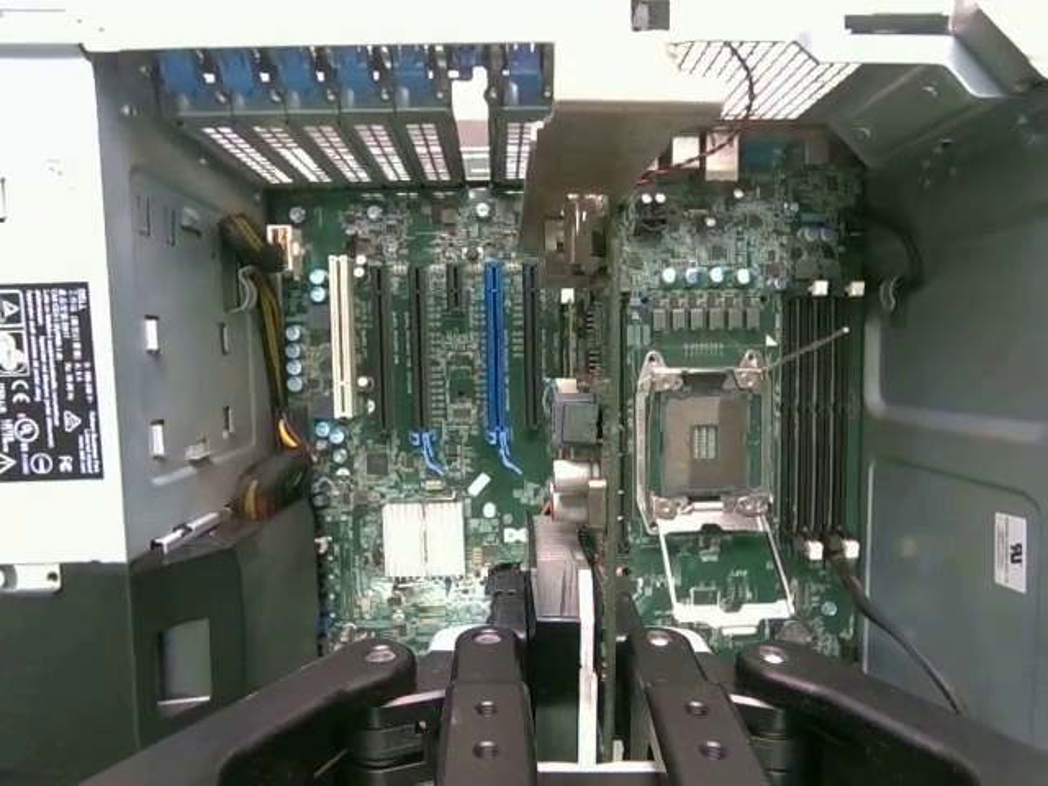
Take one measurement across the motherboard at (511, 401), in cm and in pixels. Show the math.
Physical span ≈ 31.7 cm
Edges: (290, 401), (858, 401)
Span in the image = 858 - 290 = 568 px
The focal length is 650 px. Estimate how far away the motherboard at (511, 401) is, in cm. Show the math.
Distance = focal length × physical span / span in the image = 650 × 31.7 / 568 = 36.3 cm
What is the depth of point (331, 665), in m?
0.10
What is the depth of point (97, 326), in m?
0.21
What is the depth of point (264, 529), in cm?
27.5
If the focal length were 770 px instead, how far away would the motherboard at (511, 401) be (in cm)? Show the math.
Distance = focal length × physical span / span in the image = 770 × 31.7 / 568 = 43.0 cm
